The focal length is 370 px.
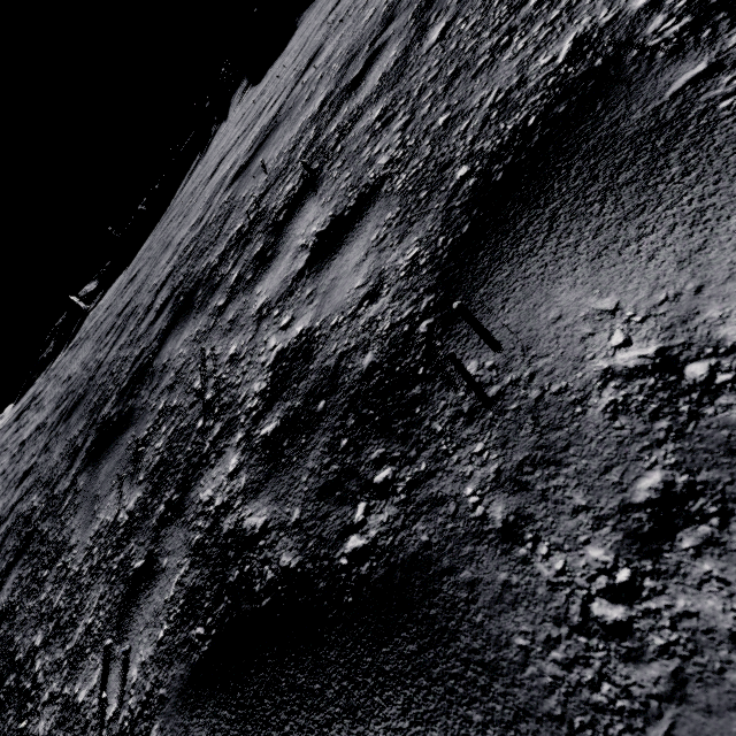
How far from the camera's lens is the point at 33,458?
841 centimetres

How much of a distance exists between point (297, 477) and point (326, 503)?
0.73 feet

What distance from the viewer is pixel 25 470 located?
8.33 meters

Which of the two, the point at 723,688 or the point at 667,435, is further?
the point at 667,435

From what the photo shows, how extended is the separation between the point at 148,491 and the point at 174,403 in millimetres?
741

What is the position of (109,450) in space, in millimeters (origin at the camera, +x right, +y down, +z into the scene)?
(-2780, 885, 3963)

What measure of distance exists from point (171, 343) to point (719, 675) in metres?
4.43

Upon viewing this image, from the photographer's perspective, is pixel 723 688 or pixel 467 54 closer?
pixel 723 688

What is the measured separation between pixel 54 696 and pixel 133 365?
142 inches

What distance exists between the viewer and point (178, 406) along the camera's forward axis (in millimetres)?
2928

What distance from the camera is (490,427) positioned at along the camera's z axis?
3.15ft

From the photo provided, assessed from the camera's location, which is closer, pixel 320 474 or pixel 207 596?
pixel 320 474

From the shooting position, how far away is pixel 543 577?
0.74 metres

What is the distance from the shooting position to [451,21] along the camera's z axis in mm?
2254

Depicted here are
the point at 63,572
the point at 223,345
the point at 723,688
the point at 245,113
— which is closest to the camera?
the point at 723,688

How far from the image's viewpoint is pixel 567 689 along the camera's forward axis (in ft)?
2.13

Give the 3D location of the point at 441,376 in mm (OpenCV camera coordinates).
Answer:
(228, 27, 1148)

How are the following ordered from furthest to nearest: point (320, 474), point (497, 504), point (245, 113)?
point (245, 113) → point (320, 474) → point (497, 504)

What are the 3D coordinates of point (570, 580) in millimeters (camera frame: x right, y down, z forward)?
(392, 409, 710)

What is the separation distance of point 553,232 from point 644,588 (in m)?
0.89

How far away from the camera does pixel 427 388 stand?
1169mm

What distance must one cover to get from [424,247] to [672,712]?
1.39 m

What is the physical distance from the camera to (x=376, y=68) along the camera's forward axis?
2922 millimetres
